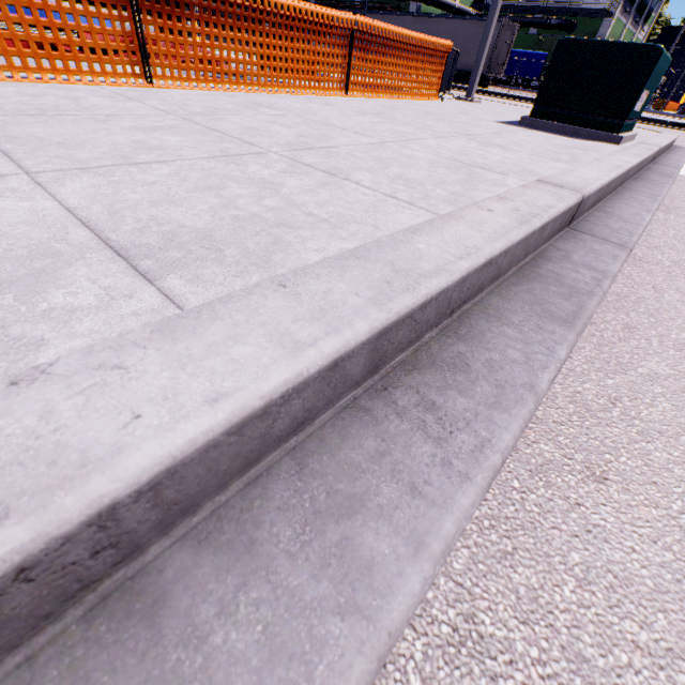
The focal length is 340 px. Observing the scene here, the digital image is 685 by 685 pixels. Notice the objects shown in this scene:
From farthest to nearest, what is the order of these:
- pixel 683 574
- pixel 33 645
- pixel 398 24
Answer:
pixel 398 24, pixel 683 574, pixel 33 645

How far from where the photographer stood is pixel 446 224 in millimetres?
1445

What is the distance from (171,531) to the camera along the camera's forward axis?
0.63 metres

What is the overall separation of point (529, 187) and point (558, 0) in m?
61.6

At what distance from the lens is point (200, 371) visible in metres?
0.65

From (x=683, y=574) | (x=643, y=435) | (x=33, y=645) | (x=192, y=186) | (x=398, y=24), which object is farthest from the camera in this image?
(x=398, y=24)

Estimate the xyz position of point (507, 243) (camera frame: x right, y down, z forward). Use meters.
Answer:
(0.68, -0.41, 1.40)

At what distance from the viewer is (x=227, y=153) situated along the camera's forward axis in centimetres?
202

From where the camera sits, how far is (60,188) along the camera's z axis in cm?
131

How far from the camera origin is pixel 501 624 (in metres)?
0.64

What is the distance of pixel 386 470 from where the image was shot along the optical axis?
78 centimetres

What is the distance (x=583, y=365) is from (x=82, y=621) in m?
1.55

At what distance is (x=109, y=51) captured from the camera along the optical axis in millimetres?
3479

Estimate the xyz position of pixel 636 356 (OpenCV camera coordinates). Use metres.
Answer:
(1.17, 0.06, 1.37)

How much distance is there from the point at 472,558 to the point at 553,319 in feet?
3.37

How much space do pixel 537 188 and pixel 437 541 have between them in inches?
88.4

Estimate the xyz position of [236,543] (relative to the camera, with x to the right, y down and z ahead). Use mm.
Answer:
(-196, 370, 631)

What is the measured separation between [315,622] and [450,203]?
178 centimetres

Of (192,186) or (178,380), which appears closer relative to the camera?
(178,380)

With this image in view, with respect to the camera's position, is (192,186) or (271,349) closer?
(271,349)

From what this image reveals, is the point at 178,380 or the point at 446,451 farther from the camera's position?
the point at 446,451

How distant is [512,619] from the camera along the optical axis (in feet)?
2.14

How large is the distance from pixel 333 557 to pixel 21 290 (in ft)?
3.04
